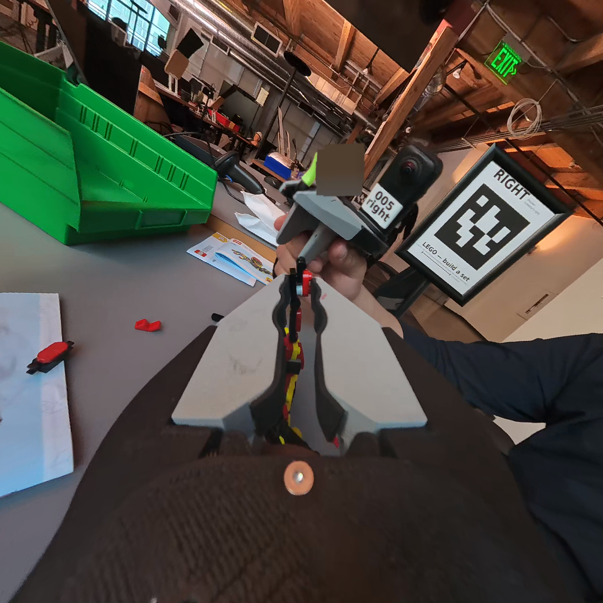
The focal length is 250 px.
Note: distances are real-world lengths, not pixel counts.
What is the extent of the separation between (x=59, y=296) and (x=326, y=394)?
0.233 m

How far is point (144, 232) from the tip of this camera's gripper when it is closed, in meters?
0.266

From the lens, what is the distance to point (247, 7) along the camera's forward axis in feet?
16.259

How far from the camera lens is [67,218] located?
0.223 metres

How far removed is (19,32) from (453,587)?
21.366 feet

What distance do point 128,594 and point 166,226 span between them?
350 mm

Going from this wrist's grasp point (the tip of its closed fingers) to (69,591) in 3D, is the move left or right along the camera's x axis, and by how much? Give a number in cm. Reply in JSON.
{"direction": "left", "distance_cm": 3.4}

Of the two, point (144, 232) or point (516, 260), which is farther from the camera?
point (516, 260)

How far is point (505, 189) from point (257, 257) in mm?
601

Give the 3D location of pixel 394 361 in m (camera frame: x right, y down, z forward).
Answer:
(0.030, 0.019, 0.081)

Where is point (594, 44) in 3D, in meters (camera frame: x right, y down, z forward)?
(2.914, -2.564, 2.520)

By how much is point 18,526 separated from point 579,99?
4.876m

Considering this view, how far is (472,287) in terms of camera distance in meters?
0.685

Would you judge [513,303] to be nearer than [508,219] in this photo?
No

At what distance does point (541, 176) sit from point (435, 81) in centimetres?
293.1

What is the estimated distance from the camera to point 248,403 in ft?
0.222

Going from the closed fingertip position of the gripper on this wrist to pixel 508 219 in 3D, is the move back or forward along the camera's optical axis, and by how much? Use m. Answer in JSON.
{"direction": "forward", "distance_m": 0.462}

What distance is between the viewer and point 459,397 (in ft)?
0.229

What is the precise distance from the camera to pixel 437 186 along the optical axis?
4866 mm

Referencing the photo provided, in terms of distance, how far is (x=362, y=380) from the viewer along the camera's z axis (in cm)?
7.4

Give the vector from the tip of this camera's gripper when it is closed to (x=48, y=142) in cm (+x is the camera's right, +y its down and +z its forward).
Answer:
(-19.6, -10.9, 4.4)

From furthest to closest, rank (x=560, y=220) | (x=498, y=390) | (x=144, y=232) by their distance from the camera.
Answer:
(x=560, y=220), (x=498, y=390), (x=144, y=232)

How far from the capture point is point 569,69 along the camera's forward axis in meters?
2.718

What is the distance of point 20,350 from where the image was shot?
149mm

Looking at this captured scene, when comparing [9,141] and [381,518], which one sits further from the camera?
[9,141]

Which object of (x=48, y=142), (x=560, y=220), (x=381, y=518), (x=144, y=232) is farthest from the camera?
(x=560, y=220)

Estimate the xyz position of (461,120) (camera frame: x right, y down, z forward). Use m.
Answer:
(3.102, -3.503, 4.894)
